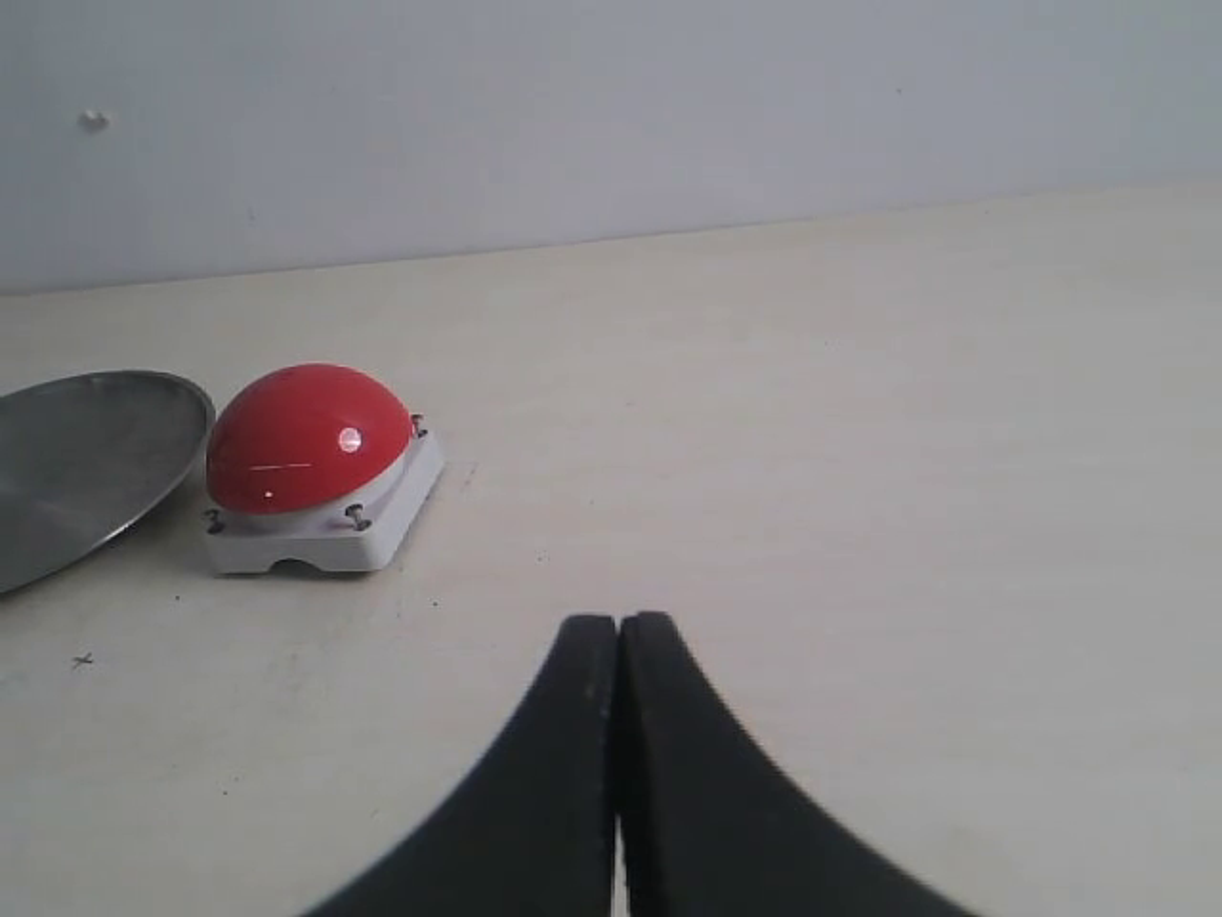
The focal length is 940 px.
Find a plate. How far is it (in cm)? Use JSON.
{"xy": [86, 470], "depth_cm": 51.7}
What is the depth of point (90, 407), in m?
0.568
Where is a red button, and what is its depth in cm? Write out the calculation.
Position in the image: (304, 438)
Endpoints: (205, 469), (442, 469)
Size in pixels = 442 - 205 = 237 px
Physical size ~ 10.6 cm
Depth = focal length * physical size / size in pixels = 940 * 10.6 / 237 = 42.0 cm
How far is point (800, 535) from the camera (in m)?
0.404
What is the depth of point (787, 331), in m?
0.552
